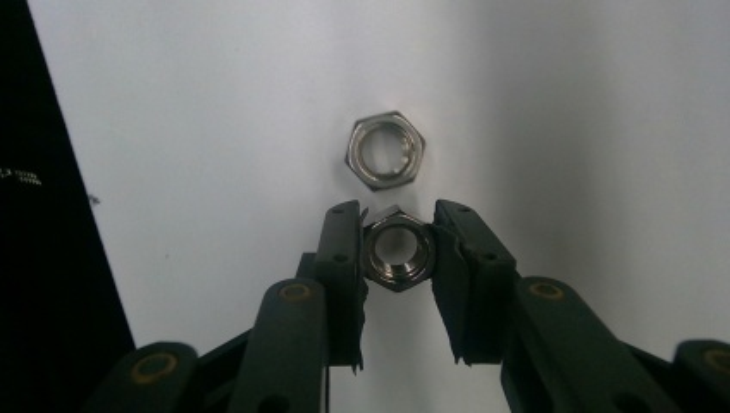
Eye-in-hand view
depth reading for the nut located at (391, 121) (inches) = 4.2
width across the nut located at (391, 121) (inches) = 0.9
